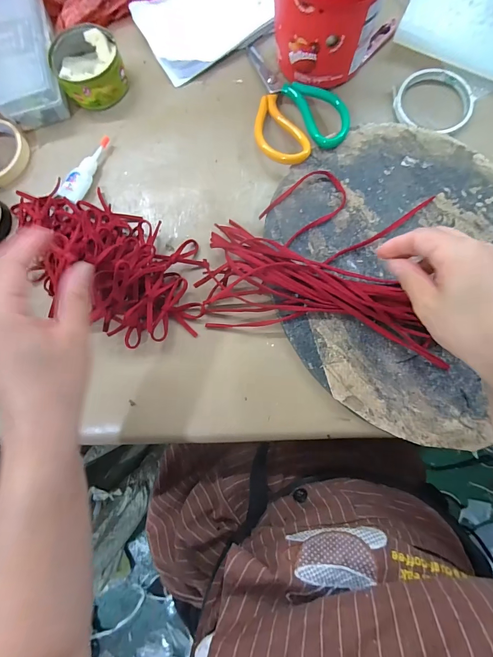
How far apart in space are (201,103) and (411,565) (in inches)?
20.88

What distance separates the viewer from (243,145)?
1.262 feet

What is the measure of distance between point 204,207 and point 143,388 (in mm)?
219

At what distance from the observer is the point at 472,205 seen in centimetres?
34.2

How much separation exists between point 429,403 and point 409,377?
30 millimetres

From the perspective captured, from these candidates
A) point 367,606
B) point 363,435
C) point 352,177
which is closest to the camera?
point 367,606

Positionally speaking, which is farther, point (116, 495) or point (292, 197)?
point (116, 495)

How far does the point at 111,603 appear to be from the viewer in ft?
2.933

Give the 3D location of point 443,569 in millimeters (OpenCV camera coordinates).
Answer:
(164, 201, 267)

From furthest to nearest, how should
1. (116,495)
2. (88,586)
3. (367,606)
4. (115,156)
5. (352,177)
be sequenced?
(116,495) > (115,156) > (352,177) > (88,586) > (367,606)

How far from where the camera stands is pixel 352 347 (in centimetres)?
32.3

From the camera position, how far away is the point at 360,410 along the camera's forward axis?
0.310 metres

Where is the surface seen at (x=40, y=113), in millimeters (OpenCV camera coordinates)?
(-254, -265, 395)

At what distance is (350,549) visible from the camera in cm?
25.8

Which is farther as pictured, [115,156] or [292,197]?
[115,156]

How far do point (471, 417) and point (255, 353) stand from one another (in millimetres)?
215

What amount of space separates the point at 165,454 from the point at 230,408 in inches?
6.95

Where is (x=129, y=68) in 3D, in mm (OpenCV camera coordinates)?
(-152, -337, 417)

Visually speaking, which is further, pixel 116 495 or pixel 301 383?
pixel 116 495

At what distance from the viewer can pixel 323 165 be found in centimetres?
36.1

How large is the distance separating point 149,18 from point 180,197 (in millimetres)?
248

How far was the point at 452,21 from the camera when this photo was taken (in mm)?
361

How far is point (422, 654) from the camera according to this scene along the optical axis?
17.2cm
